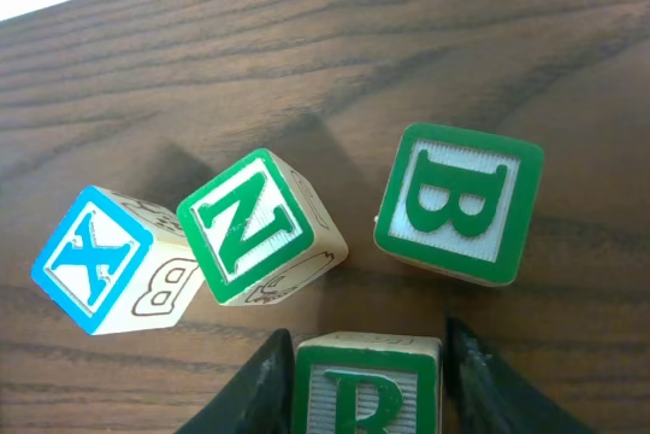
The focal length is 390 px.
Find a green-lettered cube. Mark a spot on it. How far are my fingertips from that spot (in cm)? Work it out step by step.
Where the fingertips would meet: pixel (356, 358), depth ~ 9.5 cm
Green-lettered cube: pixel (367, 377), depth ~ 7.8 cm
Forward = object depth - fingertip depth = 7.8 - 9.5 = -1.7 cm
Right of the fingertips ~ 0.2 cm
Down from the fingertips ~ -0.2 cm
Straight-line distance = sqrt(forward**2 + right**2 + down**2) = sqrt((-1.7)**2 + 0.2**2 + (-0.2)**2) = 1.7 cm
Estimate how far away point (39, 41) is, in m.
0.169
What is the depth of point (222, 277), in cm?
9.2
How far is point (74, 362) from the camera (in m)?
0.132
